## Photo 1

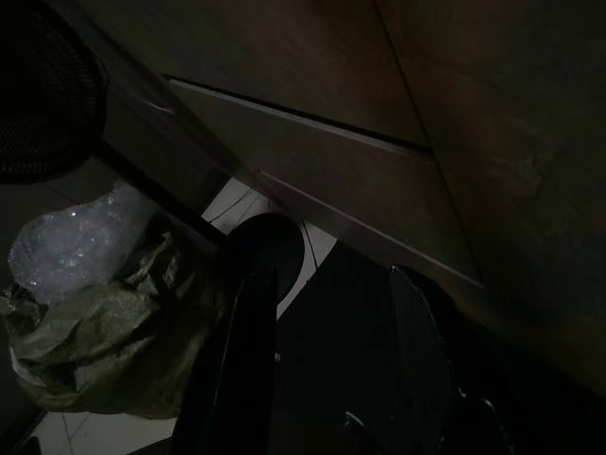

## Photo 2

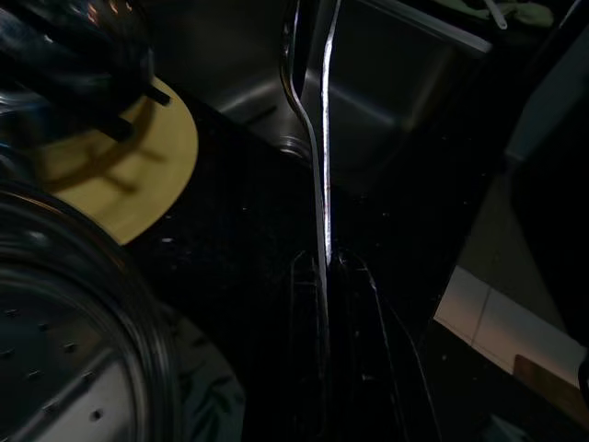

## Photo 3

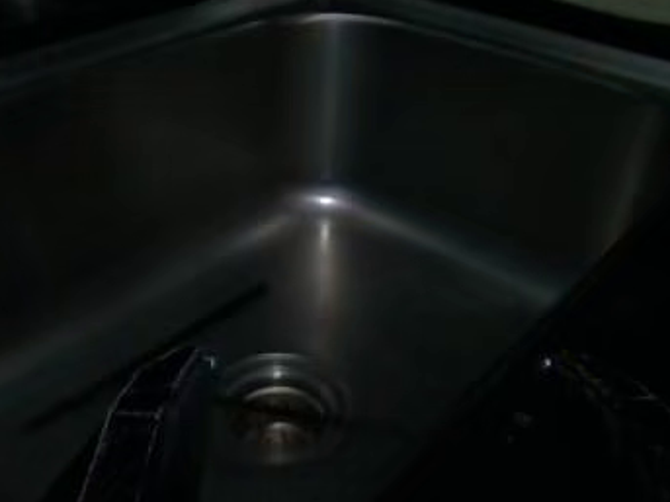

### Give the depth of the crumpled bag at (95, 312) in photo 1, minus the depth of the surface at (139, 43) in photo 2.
55.0cm

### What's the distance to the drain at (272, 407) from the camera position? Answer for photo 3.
56.1cm

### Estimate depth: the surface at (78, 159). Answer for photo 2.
20.9cm

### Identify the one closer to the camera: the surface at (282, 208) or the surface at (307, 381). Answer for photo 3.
the surface at (307, 381)

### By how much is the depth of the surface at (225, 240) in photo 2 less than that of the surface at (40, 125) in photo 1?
41.1cm

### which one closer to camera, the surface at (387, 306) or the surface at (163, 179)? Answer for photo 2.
the surface at (387, 306)

